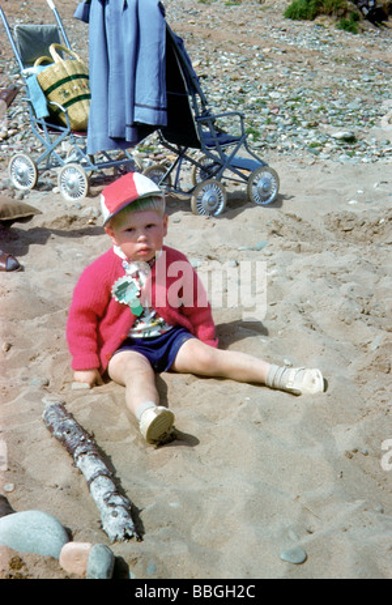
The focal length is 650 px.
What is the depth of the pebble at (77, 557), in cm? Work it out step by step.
Endpoints: (75, 541), (75, 577)
Real span ≈ 11.0 cm
Span in the image = 577 - 541 = 36 px
Depth = focal length · real span / span in the image = 650 · 11.0 / 36 = 198.6 cm
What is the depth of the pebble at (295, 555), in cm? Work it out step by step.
Endpoints: (280, 555), (307, 555)
Real span ≈ 8.7 cm
Span in the image = 307 - 280 = 27 px
Depth = focal length · real span / span in the image = 650 · 8.7 / 27 = 209.4 cm
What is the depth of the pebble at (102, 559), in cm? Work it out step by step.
Endpoints: (100, 543), (100, 578)
Real span ≈ 10.6 cm
Span in the image = 578 - 543 = 35 px
Depth = focal length · real span / span in the image = 650 · 10.6 / 35 = 196.9 cm
